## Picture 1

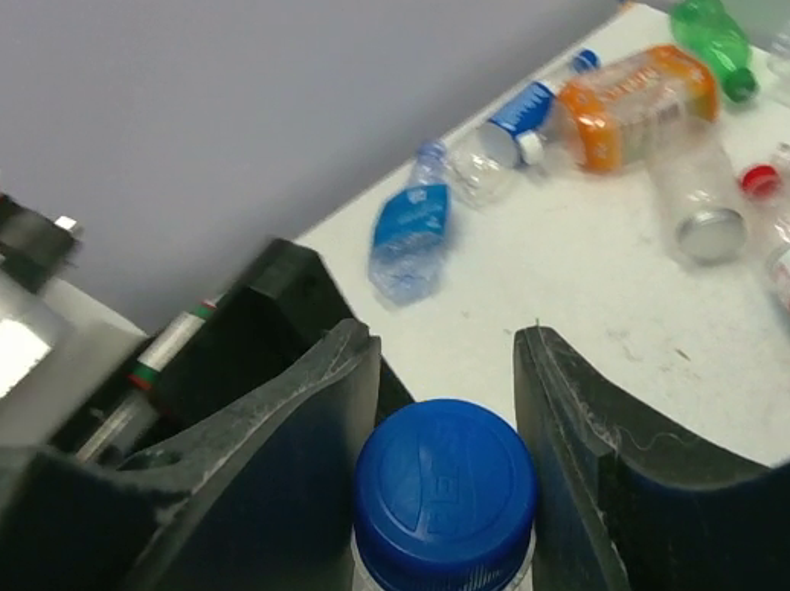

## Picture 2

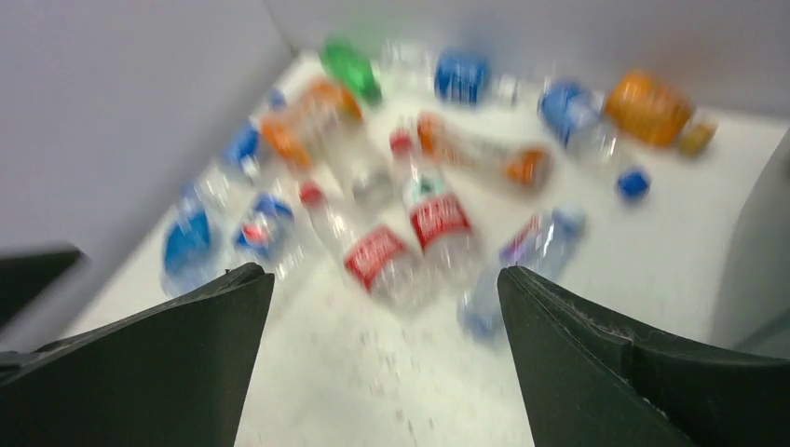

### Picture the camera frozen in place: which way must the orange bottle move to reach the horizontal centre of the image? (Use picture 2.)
left

